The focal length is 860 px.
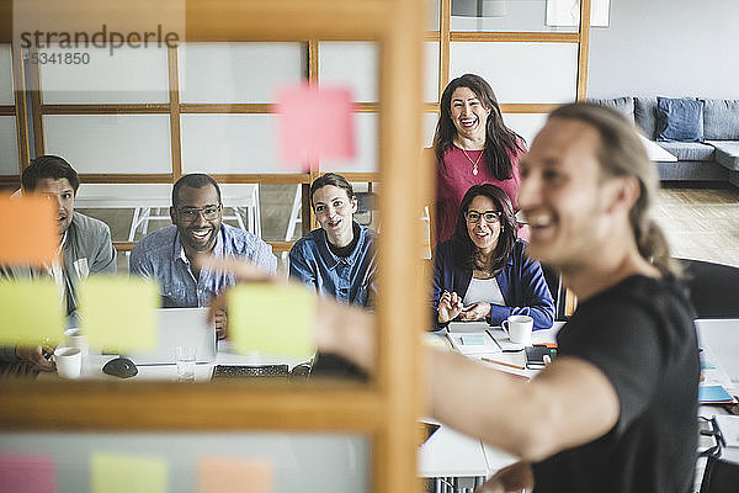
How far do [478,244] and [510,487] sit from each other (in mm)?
1430

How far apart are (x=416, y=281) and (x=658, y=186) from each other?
1.92 feet

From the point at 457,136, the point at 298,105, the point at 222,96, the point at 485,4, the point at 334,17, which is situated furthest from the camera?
the point at 485,4

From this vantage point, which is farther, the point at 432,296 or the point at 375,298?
the point at 432,296

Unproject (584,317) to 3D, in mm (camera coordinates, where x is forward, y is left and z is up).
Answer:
(960, -239, -79)

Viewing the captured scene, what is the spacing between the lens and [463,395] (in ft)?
2.30

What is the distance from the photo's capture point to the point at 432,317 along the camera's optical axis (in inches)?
106

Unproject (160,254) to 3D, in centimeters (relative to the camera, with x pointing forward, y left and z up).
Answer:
(73, 18, -1)

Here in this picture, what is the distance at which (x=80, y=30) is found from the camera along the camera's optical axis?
0.57 metres

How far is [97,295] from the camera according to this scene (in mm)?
665

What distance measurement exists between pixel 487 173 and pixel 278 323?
273cm

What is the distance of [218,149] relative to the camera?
80cm

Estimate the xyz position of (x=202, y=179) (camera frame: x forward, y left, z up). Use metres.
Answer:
(0.78, 0.15, 0.06)

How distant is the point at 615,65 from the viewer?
8.84 m

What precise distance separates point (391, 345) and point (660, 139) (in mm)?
8631

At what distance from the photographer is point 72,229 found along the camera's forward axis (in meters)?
0.70

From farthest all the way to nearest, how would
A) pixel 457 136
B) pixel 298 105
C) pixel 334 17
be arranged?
pixel 457 136 > pixel 298 105 > pixel 334 17

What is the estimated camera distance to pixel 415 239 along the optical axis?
559 millimetres

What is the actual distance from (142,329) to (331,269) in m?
0.23

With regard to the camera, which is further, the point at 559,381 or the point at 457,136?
the point at 457,136

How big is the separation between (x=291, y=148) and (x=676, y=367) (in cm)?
57

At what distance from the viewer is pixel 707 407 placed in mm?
2129

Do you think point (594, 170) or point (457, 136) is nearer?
point (594, 170)
